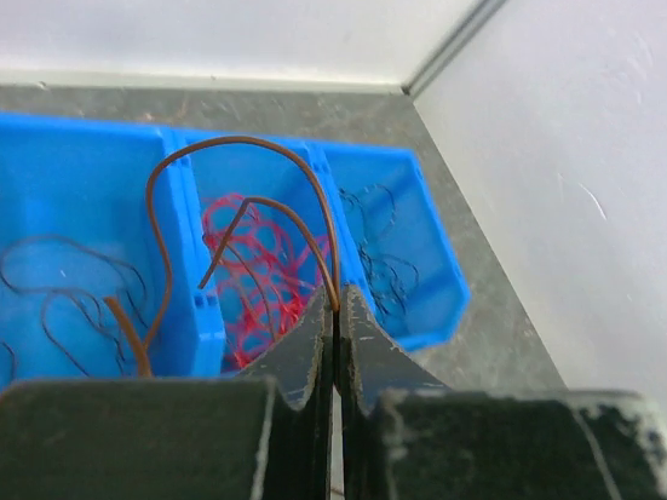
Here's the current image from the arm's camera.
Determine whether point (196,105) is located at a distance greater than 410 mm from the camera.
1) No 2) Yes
2)
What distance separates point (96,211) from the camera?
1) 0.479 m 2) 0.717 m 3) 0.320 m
1)
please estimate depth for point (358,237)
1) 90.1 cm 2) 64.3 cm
2)
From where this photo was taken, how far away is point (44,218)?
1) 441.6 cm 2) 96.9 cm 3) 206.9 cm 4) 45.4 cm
4)
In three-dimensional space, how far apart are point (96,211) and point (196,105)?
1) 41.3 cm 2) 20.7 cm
2)
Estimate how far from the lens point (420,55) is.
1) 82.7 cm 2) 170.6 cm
1)
